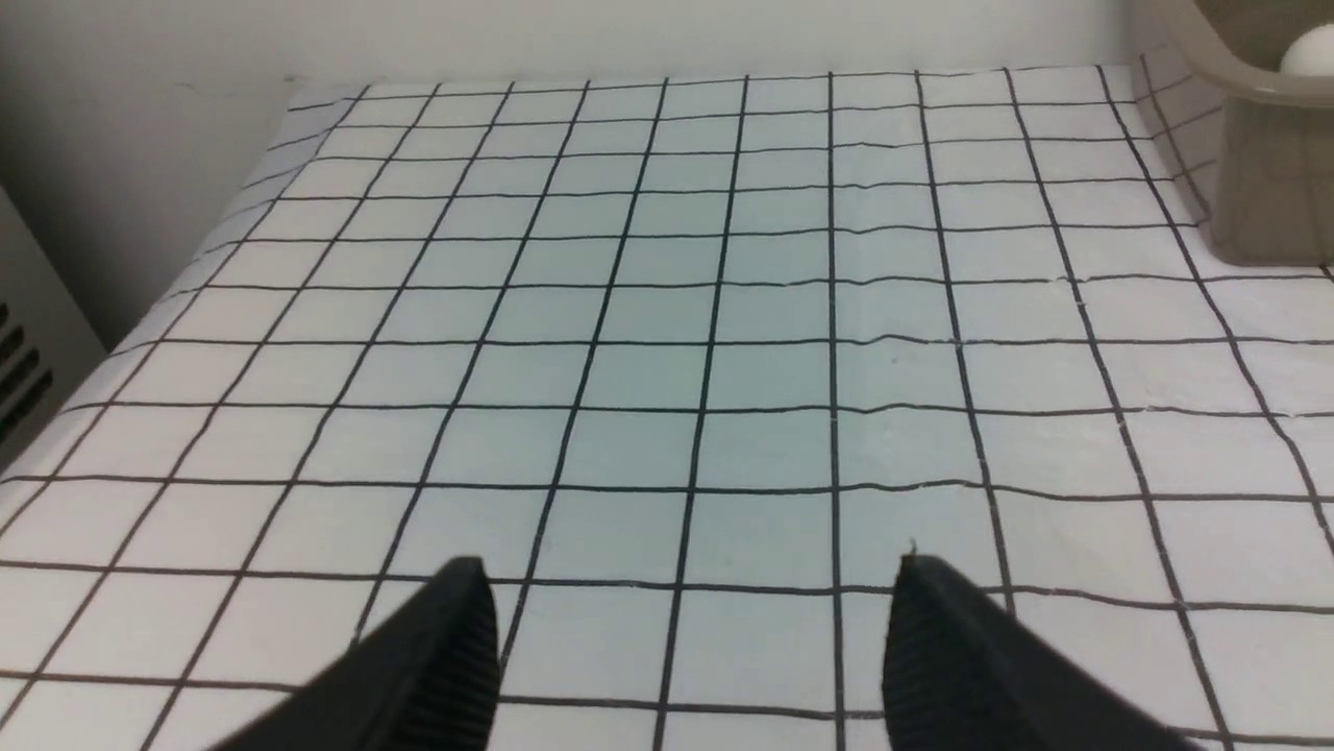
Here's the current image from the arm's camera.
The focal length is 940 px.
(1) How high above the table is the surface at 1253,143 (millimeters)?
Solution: Approx. 63 mm
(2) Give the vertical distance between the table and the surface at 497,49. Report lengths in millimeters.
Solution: Approx. 18 mm
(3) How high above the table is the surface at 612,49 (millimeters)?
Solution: Approx. 18 mm
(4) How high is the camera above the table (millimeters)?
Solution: Approx. 233 mm
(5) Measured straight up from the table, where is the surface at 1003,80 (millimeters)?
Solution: Approx. 0 mm
